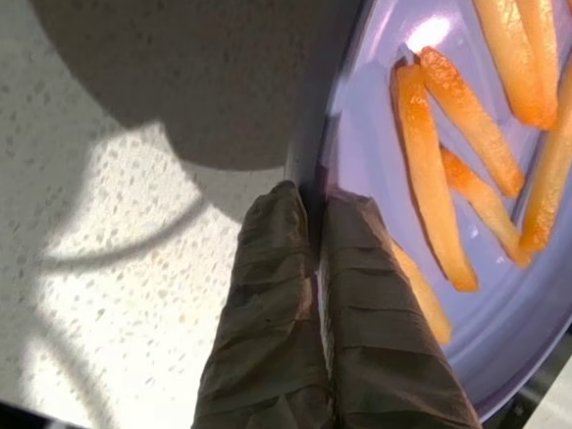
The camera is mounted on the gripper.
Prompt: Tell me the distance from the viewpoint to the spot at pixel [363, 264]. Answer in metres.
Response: About 0.109 metres

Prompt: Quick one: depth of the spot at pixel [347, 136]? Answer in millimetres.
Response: About 156 millimetres

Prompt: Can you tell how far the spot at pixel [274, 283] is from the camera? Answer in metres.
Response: About 0.104 metres

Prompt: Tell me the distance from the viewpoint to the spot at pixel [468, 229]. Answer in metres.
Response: About 0.213 metres

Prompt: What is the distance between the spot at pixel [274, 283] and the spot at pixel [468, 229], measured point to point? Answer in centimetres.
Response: About 12.5 centimetres

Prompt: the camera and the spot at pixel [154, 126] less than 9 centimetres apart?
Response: No

